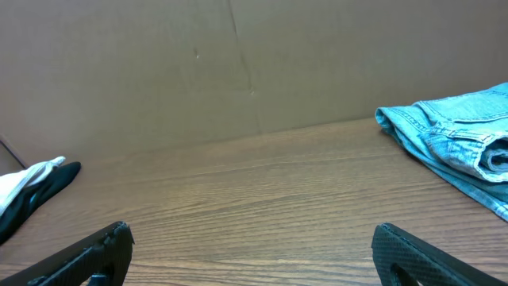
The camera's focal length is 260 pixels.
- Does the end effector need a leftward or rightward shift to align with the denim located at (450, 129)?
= right
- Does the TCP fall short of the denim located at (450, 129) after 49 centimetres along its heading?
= no
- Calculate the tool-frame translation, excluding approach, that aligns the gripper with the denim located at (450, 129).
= 26.1 centimetres right; 5.4 centimetres down
